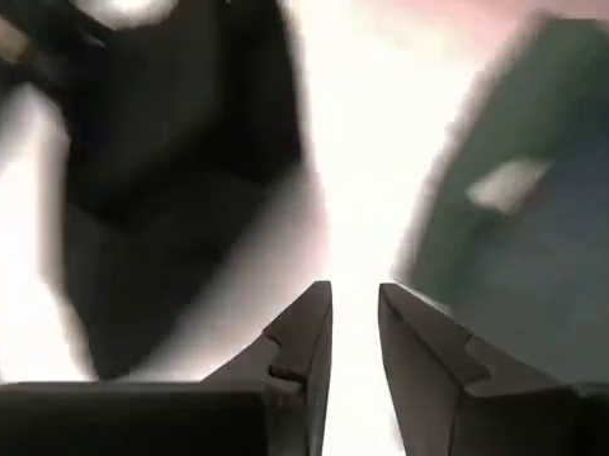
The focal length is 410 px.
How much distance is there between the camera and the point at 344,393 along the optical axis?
1.039ft

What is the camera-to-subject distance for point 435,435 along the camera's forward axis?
0.213 feet

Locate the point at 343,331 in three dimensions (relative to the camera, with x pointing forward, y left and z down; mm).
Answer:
(325, -31, 82)

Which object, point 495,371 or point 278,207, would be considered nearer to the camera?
point 495,371

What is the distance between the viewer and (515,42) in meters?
0.308

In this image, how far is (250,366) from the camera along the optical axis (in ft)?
0.205

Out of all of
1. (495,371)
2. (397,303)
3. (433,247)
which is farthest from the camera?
(433,247)

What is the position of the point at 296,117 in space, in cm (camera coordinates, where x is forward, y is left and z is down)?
(37.4, 0.7, -10.1)

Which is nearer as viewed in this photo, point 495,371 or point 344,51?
point 495,371

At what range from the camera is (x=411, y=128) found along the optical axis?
335 millimetres

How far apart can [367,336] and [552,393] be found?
289mm

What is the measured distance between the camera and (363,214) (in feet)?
1.094

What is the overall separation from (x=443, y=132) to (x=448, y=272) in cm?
11.6

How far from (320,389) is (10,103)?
37.0 cm

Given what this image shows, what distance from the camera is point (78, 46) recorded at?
0.368m

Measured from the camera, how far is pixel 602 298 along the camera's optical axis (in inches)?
9.24

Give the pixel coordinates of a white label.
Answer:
(503, 184)

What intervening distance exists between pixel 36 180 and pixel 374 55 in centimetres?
42.9
